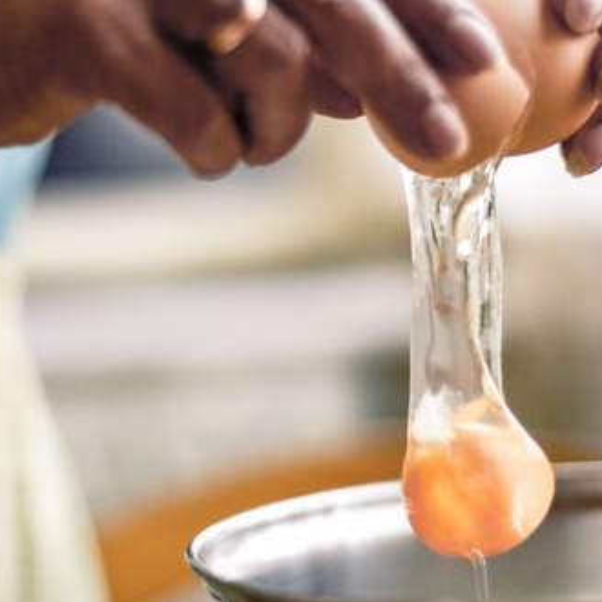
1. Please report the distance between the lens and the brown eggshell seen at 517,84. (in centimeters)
52.2
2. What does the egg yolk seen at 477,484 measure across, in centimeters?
4.1
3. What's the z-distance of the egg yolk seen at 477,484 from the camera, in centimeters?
56.3
